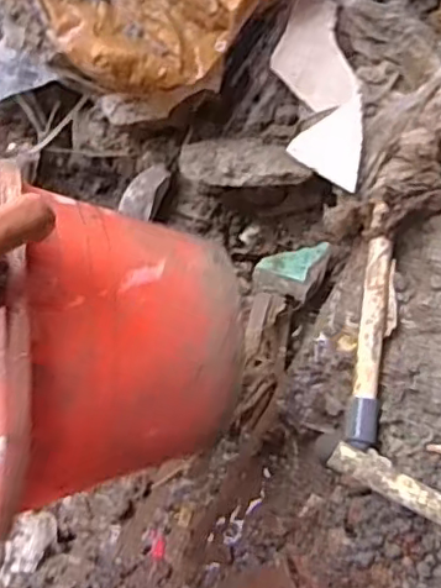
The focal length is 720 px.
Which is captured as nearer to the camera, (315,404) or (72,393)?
(72,393)

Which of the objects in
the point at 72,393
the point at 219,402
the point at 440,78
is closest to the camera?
the point at 72,393

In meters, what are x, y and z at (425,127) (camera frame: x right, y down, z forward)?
(0.194, -0.157, 0.656)

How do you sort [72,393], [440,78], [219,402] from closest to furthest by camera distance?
[72,393] < [219,402] < [440,78]

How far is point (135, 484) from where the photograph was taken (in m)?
0.831

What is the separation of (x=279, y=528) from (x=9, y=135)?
2.011 feet

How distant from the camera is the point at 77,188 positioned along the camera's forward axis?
99.6cm

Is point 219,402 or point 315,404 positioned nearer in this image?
point 219,402

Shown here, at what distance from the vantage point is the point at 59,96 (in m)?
0.913

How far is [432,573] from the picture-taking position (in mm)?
569

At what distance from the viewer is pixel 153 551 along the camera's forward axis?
769mm

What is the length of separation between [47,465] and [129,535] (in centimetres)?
42.4

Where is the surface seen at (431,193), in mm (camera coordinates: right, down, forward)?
(193, -92, 633)

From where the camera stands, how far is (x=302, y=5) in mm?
716

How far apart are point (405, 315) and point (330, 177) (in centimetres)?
15.0

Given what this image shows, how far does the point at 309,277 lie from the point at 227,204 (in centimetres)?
13.2

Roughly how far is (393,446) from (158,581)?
283 millimetres

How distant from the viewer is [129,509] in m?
0.827

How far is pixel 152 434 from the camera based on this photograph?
0.469m

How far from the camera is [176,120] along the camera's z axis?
0.784 meters

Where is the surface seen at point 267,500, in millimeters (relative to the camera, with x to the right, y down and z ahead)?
(45, 188, 661)

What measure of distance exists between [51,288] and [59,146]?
0.546 metres

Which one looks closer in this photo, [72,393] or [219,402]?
[72,393]
